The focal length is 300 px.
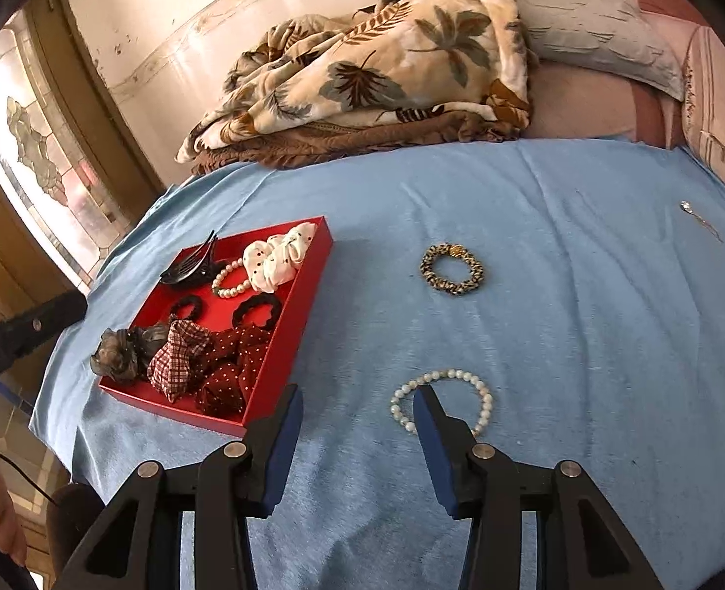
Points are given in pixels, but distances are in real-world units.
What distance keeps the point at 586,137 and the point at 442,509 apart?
632mm

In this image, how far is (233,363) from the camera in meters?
0.218

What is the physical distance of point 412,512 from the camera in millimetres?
138

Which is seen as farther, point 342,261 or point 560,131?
point 560,131

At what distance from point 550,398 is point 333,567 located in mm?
171

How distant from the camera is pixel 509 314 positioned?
0.715 feet

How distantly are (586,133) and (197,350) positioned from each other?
689 millimetres

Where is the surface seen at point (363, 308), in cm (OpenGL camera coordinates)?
(0.1, -1.2, -26.5)

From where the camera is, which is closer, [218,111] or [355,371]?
[355,371]

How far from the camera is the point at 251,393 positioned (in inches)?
7.66

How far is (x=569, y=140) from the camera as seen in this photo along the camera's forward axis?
400 mm

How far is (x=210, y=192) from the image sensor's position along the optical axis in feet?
1.982

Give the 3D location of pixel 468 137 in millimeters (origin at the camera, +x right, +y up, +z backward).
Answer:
(190, 282, -467)

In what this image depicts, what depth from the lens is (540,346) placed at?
0.625 ft

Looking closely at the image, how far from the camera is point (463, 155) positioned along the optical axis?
0.421 m

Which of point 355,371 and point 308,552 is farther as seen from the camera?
point 355,371

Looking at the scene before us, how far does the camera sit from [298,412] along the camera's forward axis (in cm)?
10.5

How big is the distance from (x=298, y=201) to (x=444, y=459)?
17.49 inches

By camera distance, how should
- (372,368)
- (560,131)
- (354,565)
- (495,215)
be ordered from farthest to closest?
(560,131) > (495,215) > (372,368) > (354,565)

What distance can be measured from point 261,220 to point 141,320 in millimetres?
234

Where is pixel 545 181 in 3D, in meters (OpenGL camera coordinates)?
(0.236, 0.149, -0.322)

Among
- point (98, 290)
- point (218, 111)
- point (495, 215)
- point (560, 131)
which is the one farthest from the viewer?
point (218, 111)

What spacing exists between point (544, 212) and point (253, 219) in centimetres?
41.7
